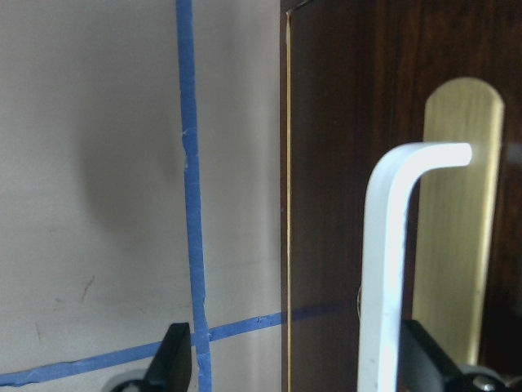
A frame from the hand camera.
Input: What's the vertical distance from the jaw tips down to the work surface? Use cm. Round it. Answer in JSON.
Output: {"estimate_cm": 12}
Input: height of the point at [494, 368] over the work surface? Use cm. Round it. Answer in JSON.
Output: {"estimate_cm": 18}
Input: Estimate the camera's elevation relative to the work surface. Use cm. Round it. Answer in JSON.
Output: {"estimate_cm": 25}
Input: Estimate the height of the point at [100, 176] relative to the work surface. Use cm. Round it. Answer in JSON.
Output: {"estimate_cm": 0}
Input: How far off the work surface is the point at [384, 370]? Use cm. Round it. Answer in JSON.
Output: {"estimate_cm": 16}
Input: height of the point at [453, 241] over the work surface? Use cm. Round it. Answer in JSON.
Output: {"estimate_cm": 16}
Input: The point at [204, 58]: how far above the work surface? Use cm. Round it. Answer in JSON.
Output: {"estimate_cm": 0}
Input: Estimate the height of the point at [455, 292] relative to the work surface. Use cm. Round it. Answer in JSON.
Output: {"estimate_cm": 16}
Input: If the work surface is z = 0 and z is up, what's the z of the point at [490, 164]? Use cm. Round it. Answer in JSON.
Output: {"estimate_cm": 17}
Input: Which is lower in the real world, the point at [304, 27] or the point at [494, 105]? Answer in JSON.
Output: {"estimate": "point at [304, 27]"}
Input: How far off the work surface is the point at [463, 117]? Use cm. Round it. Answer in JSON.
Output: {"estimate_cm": 16}
